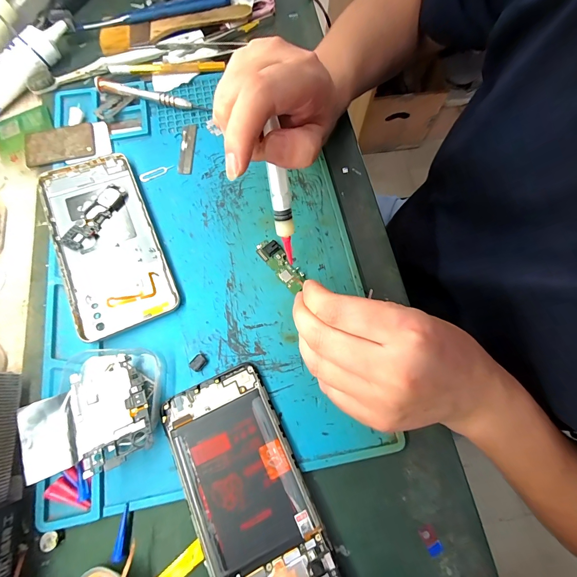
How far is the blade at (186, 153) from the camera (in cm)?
28.2
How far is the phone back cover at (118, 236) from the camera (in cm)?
24.7
